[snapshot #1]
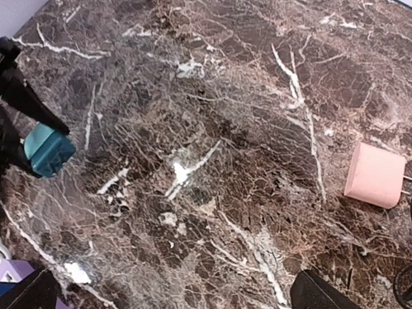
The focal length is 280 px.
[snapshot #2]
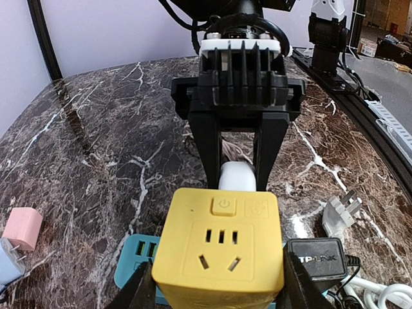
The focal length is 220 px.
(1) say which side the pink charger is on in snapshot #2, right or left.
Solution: left
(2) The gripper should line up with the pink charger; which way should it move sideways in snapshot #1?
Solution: right
